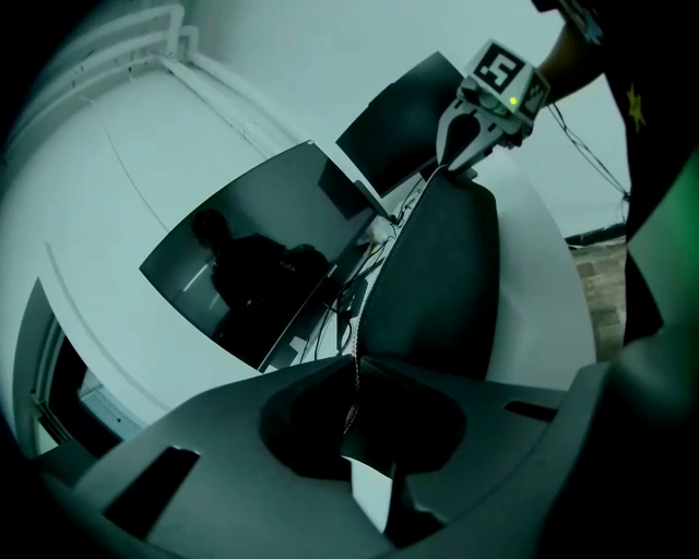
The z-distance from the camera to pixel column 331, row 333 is 44.4 centimetres.
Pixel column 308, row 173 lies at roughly 45.1 centimetres from the camera.
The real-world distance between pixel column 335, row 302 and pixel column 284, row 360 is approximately 23.6 centimetres.
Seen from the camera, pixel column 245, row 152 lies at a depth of 55.9 centimetres.
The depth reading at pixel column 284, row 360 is 43.5 centimetres.
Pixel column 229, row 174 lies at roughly 52.0 centimetres from the camera.
